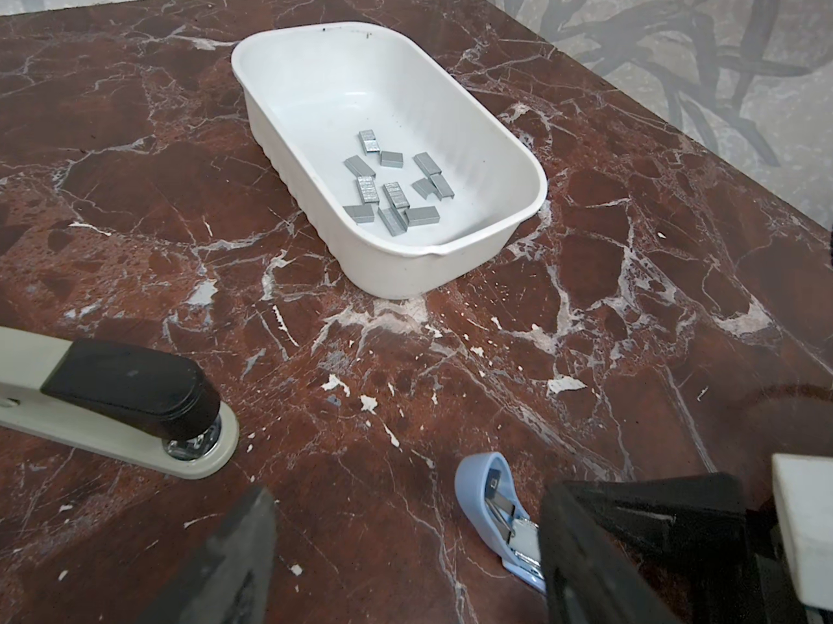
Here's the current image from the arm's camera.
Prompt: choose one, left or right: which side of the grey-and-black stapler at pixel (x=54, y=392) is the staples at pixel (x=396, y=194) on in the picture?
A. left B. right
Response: B.

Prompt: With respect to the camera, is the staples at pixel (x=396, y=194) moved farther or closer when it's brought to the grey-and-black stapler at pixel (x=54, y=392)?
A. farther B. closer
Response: B.

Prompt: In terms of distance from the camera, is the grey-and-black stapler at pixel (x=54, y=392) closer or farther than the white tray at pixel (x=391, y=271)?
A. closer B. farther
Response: A.

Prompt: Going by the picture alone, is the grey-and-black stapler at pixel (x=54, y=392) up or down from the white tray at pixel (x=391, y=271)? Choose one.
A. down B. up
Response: A.

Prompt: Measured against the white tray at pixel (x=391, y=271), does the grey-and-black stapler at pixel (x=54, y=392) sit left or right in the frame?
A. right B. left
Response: B.

